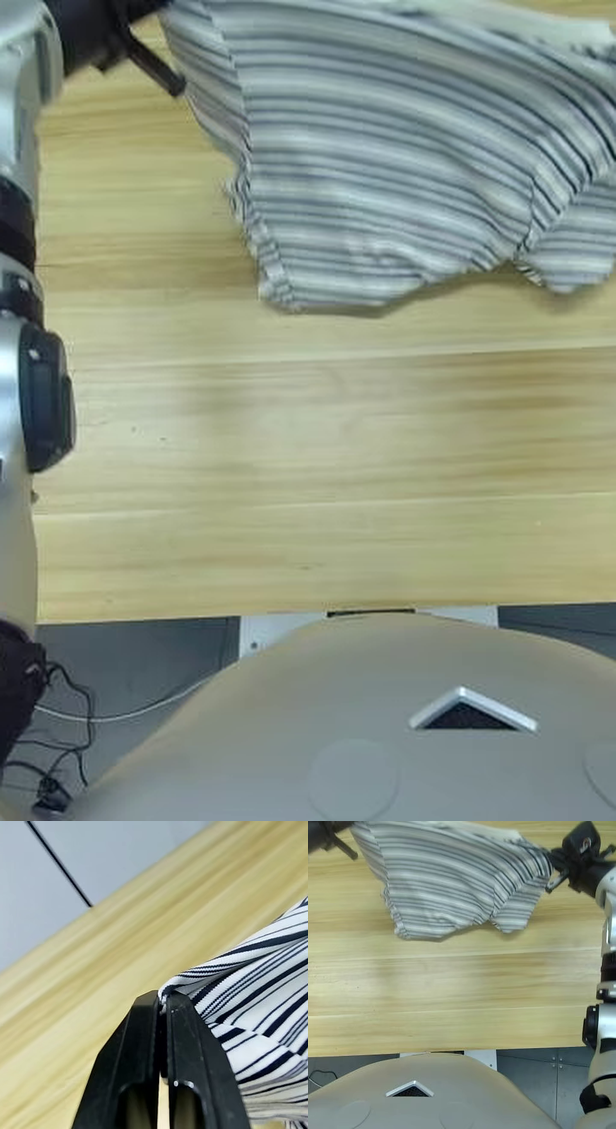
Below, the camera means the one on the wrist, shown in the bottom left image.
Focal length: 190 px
The camera sees the point at (x=272, y=933) at a depth of 0.094 m.
Checking the point at (x=201, y=1013) against the point at (x=228, y=868), the one with less depth is the point at (x=201, y=1013).
The distance between the lens and the point at (x=47, y=1113) is 0.283 m.
Straight-line distance, the point at (x=201, y=1013) to the point at (x=47, y=1113): 0.317 m.
The camera sees the point at (x=259, y=1015) at a depth of 0.095 m.
